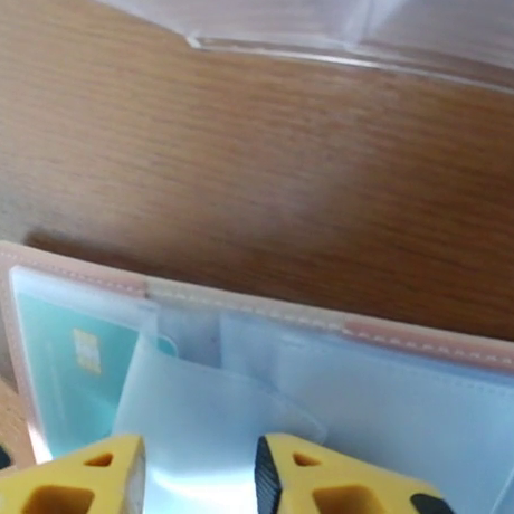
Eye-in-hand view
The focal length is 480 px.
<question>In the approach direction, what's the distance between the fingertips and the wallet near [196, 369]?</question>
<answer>12 millimeters</answer>
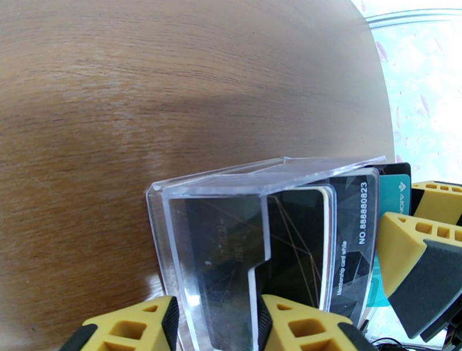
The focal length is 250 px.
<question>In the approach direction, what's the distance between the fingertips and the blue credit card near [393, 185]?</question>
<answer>29 millimeters</answer>
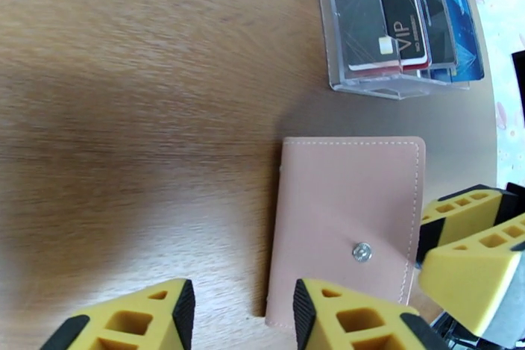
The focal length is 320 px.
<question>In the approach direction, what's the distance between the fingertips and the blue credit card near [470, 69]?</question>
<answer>133 millimeters</answer>
